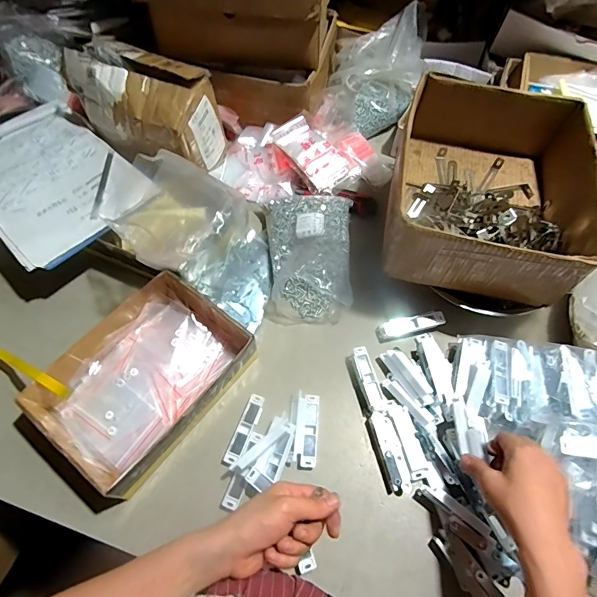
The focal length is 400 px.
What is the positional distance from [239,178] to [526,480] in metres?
0.624

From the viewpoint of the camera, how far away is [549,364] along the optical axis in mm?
526

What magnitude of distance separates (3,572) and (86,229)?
58.2cm

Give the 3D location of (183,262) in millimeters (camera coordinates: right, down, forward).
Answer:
(-167, -52, 582)

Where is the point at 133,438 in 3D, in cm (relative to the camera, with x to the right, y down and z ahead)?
(-21.0, 17.9, 51.0)

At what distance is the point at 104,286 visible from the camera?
0.652 meters

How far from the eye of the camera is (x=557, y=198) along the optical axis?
0.610 metres

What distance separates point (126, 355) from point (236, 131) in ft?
1.590

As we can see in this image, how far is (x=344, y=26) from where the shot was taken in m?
0.848

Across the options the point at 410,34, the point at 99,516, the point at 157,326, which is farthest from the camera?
the point at 410,34

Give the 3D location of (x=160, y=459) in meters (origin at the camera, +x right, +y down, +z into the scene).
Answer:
(-0.180, 0.210, 0.521)

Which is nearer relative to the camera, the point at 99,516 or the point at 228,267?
the point at 99,516

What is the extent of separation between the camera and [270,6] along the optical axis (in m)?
0.607

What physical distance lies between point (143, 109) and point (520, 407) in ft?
2.296

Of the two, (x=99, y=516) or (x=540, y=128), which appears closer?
(x=99, y=516)

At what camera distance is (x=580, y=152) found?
1.861 ft

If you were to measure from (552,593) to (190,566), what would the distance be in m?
0.319

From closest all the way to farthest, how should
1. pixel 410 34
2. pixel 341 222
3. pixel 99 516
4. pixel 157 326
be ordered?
pixel 99 516
pixel 157 326
pixel 341 222
pixel 410 34

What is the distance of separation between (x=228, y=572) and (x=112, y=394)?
280 millimetres

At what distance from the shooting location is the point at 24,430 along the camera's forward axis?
1.745ft

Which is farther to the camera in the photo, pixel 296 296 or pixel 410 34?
pixel 410 34

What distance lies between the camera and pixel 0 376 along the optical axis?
0.579 metres

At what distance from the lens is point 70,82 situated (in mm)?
632
